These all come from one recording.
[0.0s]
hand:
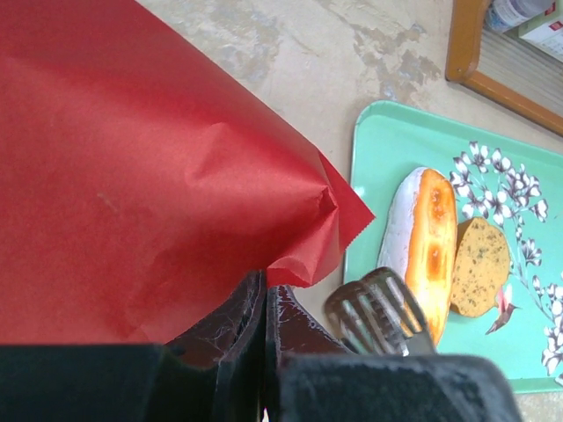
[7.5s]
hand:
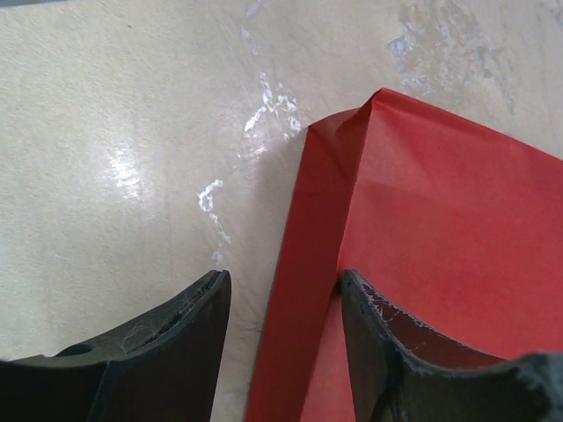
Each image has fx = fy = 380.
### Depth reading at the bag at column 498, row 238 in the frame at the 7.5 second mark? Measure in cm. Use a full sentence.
The estimated depth of the bag at column 498, row 238 in the frame at the 7.5 second mark from the camera is 18.1 cm.

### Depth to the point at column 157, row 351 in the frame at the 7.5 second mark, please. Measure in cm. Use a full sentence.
Seen from the camera, the point at column 157, row 351 in the frame at the 7.5 second mark lies at a depth of 7.5 cm.

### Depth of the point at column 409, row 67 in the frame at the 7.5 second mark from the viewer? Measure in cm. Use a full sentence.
The distance from the camera to the point at column 409, row 67 in the frame at the 7.5 second mark is 25.3 cm.

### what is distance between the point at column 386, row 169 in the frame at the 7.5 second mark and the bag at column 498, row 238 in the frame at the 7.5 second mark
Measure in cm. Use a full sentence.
Measured point to point, the point at column 386, row 169 in the frame at the 7.5 second mark and the bag at column 498, row 238 in the frame at the 7.5 second mark are 7.1 cm apart.

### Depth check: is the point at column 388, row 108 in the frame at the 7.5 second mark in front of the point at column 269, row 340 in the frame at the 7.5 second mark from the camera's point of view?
yes

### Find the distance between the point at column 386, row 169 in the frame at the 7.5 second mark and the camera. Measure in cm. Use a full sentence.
From where the picture was taken, the point at column 386, row 169 in the frame at the 7.5 second mark is about 16.5 cm away.

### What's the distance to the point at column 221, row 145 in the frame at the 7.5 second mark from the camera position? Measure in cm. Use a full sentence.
The estimated depth of the point at column 221, row 145 in the frame at the 7.5 second mark from the camera is 20.6 cm.

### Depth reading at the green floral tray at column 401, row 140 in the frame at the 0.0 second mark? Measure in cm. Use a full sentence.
The green floral tray at column 401, row 140 in the frame at the 0.0 second mark appears at a camera distance of 42.6 cm.

